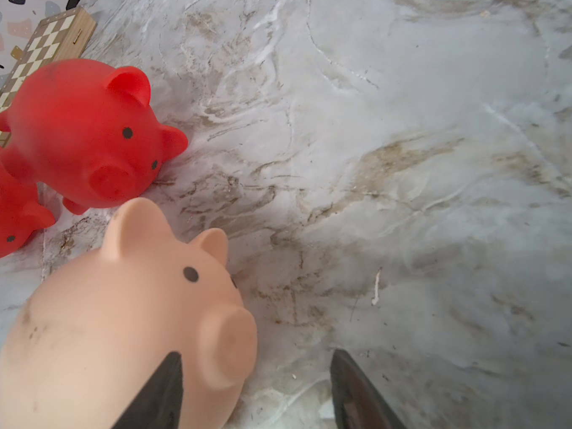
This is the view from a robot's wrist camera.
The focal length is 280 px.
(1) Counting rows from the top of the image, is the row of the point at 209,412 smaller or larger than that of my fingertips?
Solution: larger
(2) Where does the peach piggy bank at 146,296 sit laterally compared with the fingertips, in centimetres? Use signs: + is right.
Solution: -4
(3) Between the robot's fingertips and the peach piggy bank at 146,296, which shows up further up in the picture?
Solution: the peach piggy bank at 146,296
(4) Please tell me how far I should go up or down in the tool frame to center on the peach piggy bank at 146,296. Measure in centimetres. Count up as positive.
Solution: 1
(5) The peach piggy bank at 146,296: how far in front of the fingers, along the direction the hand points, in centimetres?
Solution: 2
